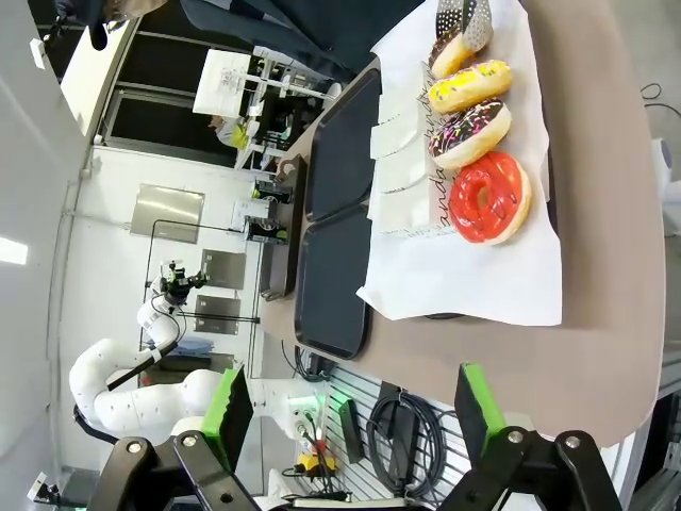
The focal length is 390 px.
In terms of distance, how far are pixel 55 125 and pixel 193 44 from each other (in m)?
1.825

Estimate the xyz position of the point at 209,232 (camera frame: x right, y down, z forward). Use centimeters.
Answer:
(-126.4, -29.2, 353.5)

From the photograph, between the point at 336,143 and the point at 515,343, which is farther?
the point at 336,143

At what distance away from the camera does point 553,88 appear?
1.037 feet

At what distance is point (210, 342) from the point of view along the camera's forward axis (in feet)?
11.391

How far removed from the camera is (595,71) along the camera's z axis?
269mm

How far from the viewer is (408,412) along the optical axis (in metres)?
0.685

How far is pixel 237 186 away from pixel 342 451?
10.424 ft

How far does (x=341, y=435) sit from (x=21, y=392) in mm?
2993

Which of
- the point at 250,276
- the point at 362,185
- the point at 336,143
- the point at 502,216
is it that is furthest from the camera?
the point at 250,276

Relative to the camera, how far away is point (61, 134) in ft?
8.336

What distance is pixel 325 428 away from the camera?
1.012 m

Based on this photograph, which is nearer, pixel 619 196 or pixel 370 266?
pixel 619 196

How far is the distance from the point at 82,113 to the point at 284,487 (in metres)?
3.571

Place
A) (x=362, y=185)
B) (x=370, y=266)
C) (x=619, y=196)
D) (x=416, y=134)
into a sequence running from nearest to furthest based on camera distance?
(x=619, y=196) < (x=416, y=134) < (x=370, y=266) < (x=362, y=185)

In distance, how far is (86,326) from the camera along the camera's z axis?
3063mm

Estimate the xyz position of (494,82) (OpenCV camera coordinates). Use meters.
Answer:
(0.150, -0.178, 0.330)

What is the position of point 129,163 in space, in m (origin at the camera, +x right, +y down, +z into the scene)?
(-2.070, -0.973, 3.287)

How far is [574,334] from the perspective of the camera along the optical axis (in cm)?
27.9

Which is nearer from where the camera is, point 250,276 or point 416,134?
point 416,134

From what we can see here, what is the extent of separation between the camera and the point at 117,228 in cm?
322.7

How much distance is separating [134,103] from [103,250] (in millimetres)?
1524

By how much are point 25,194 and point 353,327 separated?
9.595 feet
